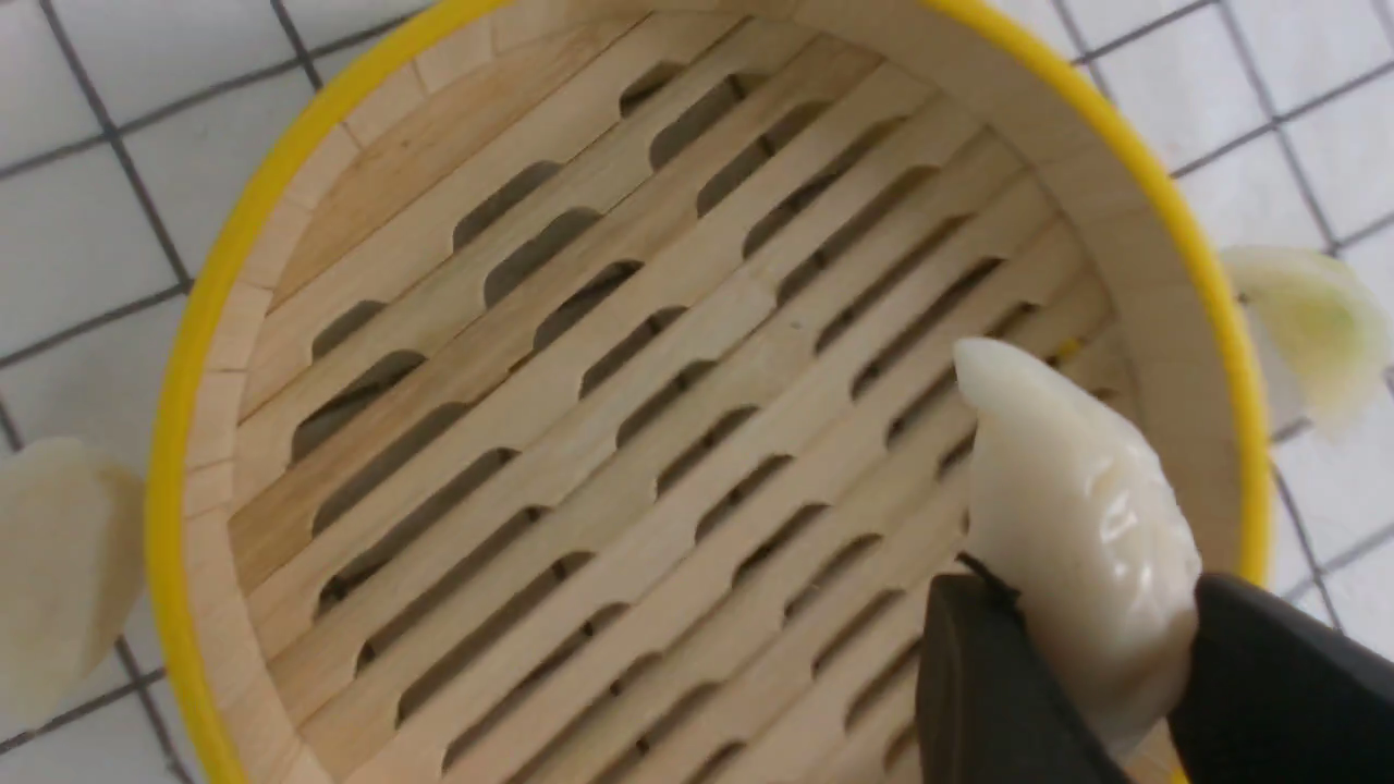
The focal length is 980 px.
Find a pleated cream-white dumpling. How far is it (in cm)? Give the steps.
Position in the image: (70, 491)
Opposite edges: (71, 439), (71, 690)
Apparent size = 690 - 439 = 251 px
Actual size ≈ 6.1 cm
Distance = focal length · actual size / apparent size = 980 · 6.1 / 251 = 23.8 cm
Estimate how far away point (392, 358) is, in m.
0.239
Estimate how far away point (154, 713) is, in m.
0.244
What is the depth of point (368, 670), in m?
0.230
